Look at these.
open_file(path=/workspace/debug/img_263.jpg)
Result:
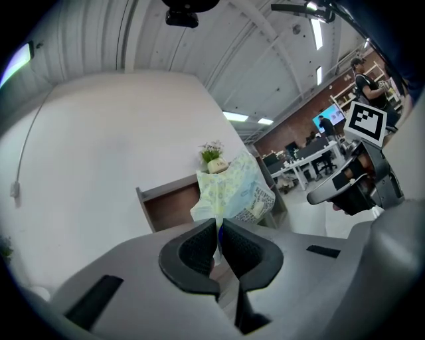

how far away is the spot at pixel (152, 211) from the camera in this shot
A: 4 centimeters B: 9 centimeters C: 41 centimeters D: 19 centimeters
C

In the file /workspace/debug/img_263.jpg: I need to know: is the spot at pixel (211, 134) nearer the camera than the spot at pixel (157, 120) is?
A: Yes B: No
B

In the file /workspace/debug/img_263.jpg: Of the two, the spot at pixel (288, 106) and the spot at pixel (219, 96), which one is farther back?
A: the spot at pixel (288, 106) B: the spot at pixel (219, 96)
A

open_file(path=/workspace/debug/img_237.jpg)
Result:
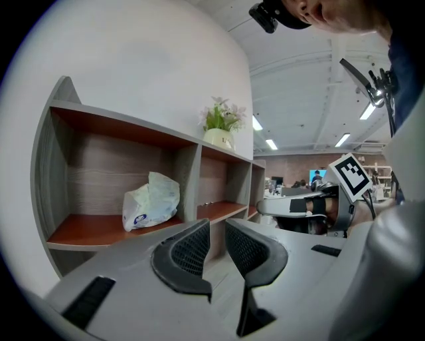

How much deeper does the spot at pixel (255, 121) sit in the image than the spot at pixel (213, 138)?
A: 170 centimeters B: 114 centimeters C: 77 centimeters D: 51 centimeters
A

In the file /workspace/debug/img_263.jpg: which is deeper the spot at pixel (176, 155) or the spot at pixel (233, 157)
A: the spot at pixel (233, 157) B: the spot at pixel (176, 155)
A

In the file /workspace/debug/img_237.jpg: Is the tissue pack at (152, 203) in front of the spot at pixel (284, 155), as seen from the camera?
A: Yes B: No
A

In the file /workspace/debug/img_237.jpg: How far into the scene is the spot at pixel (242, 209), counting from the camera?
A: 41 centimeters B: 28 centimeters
A

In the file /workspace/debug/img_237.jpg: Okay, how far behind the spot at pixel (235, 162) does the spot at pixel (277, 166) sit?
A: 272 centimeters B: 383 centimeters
B

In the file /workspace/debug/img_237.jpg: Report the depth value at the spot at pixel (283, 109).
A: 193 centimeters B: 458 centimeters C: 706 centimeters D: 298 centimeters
A

